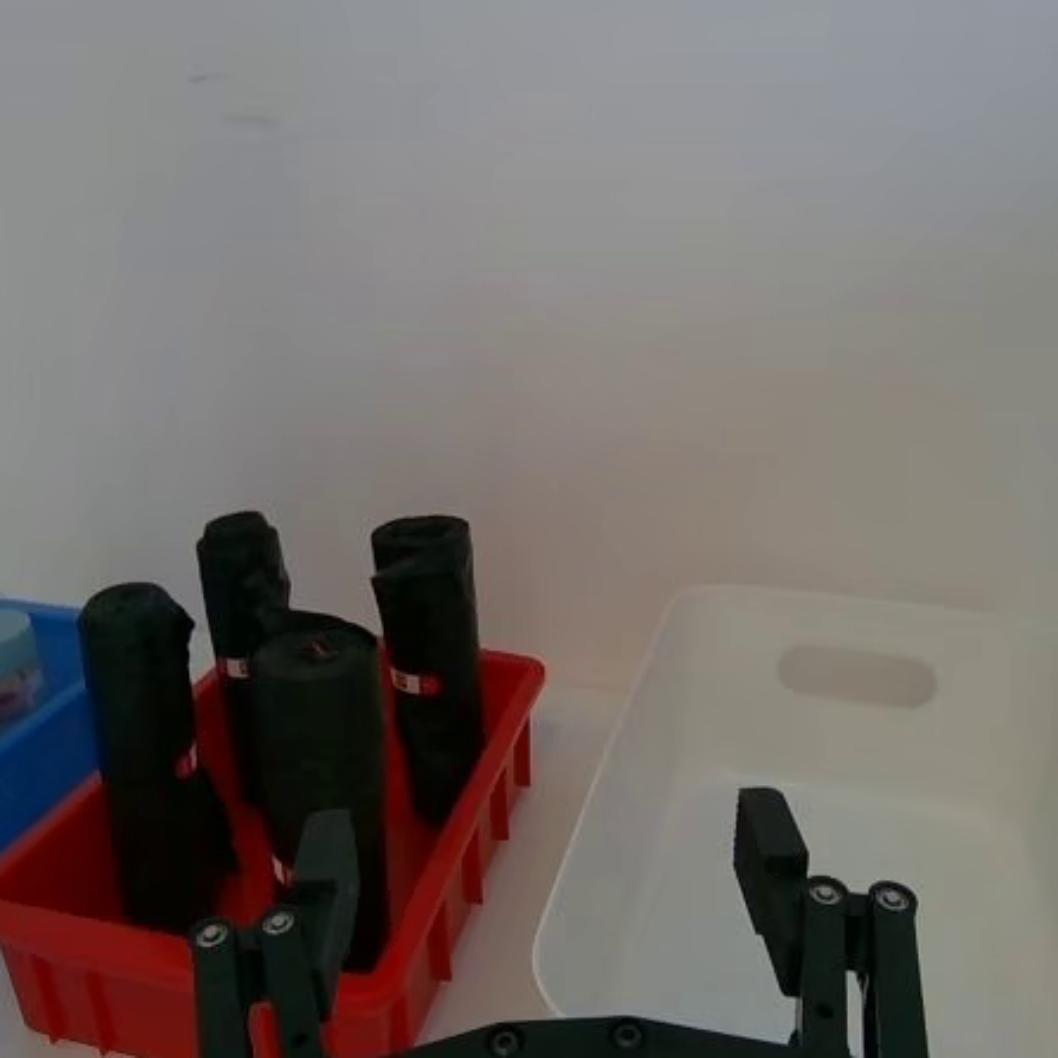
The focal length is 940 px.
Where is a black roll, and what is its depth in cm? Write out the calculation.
Location: (173, 843)
Edges: (100, 768), (195, 751)
Apparent span = sqrt((195 - 100)^2 + (768 - 751)^2) = 97 px
Real span ≈ 3.8 cm
Distance from the camera = focal length * real span / apparent span = 940 * 3.8 / 97 = 36.8 cm
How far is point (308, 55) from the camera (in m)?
0.524
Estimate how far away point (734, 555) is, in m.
0.562
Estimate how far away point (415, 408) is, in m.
0.585
